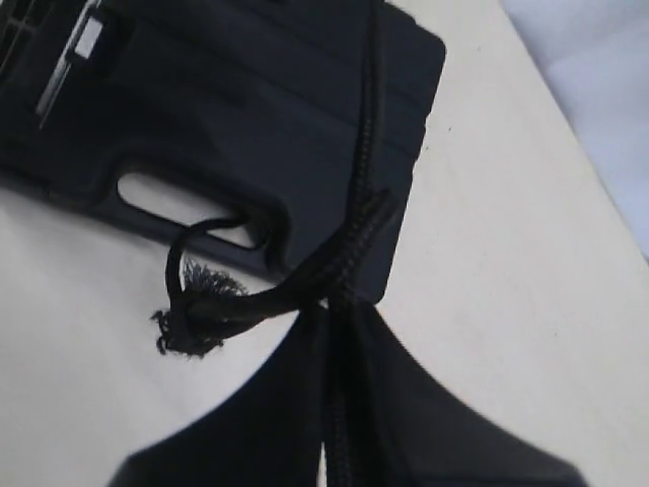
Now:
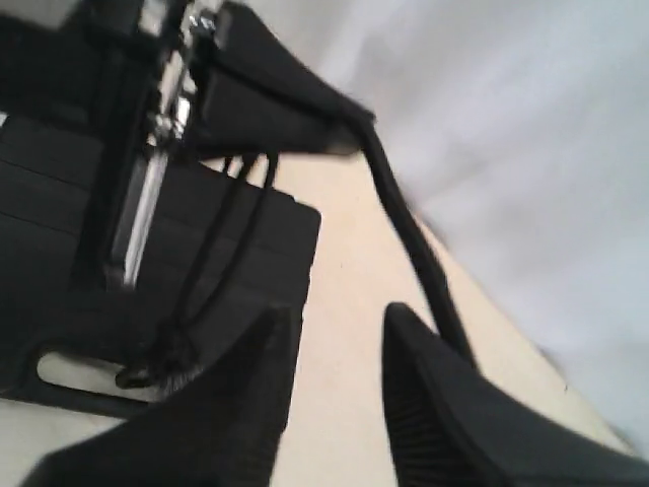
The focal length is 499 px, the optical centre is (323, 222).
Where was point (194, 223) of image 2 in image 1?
[298, 36]
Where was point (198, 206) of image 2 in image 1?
[303, 15]
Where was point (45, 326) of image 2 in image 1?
[125, 136]
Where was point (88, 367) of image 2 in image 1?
[171, 198]
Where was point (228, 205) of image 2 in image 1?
[339, 19]
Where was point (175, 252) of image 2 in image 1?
[276, 68]
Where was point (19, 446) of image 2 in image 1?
[97, 273]
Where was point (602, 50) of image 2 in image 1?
out of view
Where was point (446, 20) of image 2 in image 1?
out of view
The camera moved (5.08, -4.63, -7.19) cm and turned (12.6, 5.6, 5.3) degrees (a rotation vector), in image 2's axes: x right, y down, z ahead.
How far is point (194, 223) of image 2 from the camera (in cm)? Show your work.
In image 1: (298, 36)
Lens distortion: small
Without the rotation = (298, 36) rotated by (-12.6, -5.6, -5.3) degrees = (240, 157)
Parallax in y = 157 - 223 = -66 px
Pixels from centre = 157 - 222 = -65 px
Depth = (focal length × move down - pixels from centre × move ahead) / parallax = (499 × (-4.63) - (-65) × (-7.19)) / (-66) = (-2310.37 - 467.35) / (-66) = -2777.72 / (-66) = 42.1 cm
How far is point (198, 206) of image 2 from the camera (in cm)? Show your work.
In image 1: (303, 15)
Lens distortion: small
Without the rotation = (303, 15) rotated by (-12.6, -5.6, -5.3) degrees = (243, 138)
Parallax in y = 138 - 206 = -68 px
Pixels from centre = 138 - 222 = -84 px
Depth = (focal length × move down - pixels from centre × move ahead) / parallax = (499 × (-4.63) - (-84) × (-7.19)) / (-68) = (-2310.37 - 603.96) / (-68) = -2914.33 / (-68) = 42.9 cm
